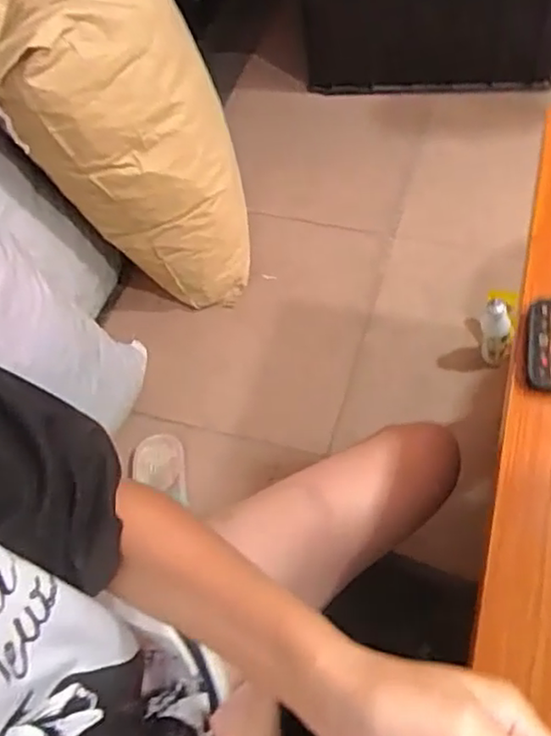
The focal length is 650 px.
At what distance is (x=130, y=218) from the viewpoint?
1.180 metres

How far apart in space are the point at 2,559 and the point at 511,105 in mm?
1581

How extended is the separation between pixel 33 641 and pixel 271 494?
330 millimetres

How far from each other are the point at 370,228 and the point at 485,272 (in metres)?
0.282

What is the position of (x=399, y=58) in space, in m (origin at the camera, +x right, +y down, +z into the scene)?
(0.366, -0.898, 1.843)

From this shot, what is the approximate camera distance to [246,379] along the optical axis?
1257 mm

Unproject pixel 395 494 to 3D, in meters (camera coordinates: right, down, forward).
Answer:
(0.115, 0.118, 0.603)

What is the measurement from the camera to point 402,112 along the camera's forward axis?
160.4 cm

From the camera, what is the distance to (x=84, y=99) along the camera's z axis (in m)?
0.997

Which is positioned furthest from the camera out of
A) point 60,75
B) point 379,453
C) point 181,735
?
point 60,75

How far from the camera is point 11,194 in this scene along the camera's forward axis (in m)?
1.144

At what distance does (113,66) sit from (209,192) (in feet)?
0.850

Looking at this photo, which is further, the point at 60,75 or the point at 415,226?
the point at 415,226

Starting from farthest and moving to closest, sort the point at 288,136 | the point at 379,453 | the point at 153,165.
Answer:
the point at 288,136
the point at 153,165
the point at 379,453

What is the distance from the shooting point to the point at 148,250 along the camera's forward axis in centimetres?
124.5

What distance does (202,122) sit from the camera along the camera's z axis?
115.0 cm

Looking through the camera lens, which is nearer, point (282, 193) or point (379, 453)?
point (379, 453)

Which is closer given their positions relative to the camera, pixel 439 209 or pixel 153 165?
pixel 153 165

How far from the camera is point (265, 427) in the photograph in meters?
1.202

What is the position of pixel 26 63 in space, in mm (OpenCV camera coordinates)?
(-325, -410, 931)

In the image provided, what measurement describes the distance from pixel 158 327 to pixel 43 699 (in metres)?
1.035

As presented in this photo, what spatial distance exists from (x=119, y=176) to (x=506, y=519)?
886mm

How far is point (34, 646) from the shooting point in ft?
1.104
